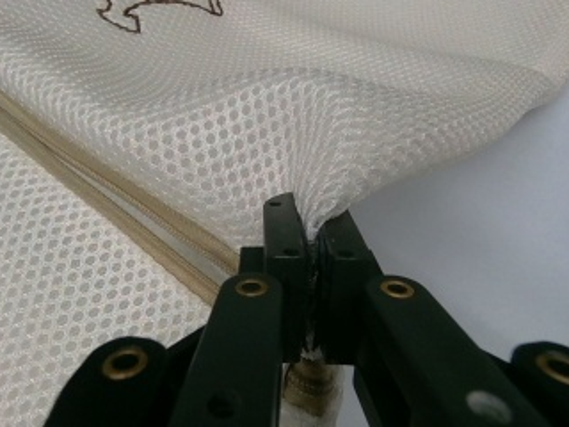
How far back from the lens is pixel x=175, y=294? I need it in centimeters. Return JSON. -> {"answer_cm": 10.4}
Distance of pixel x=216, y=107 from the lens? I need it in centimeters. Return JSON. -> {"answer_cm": 11.2}
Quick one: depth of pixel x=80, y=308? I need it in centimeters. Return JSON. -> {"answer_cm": 10.5}
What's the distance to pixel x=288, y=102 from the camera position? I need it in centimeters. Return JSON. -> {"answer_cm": 11.0}
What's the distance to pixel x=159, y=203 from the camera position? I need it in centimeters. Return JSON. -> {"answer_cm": 11.4}
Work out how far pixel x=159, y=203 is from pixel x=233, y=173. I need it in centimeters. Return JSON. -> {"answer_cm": 2.5}
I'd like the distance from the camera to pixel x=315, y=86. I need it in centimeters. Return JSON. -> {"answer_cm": 10.9}
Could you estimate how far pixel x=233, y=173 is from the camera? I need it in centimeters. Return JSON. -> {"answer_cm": 10.9}
